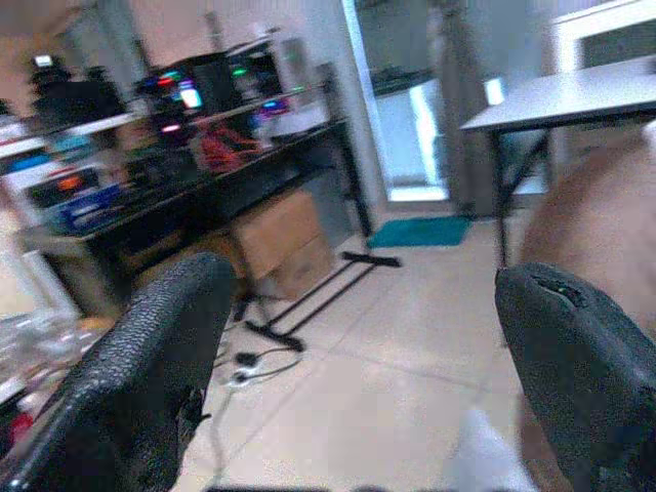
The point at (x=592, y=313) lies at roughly 0.071m from the camera.
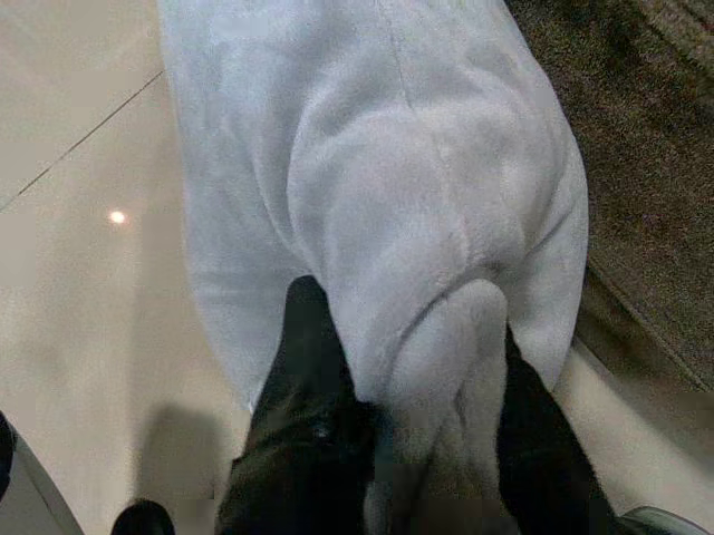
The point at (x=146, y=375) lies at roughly 0.518m from the camera.
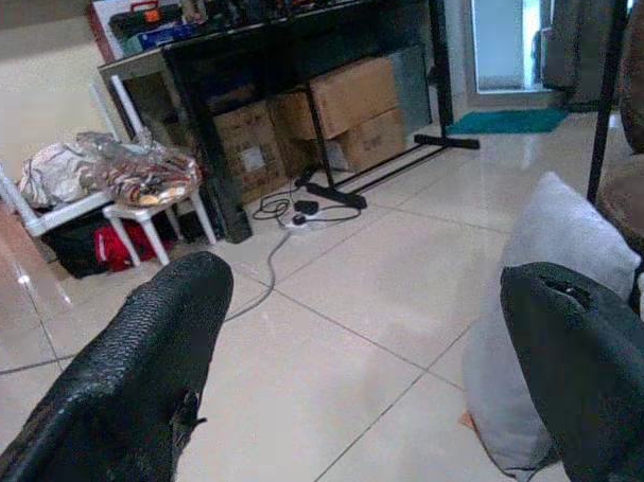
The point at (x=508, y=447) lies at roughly 0.631m from the camera.
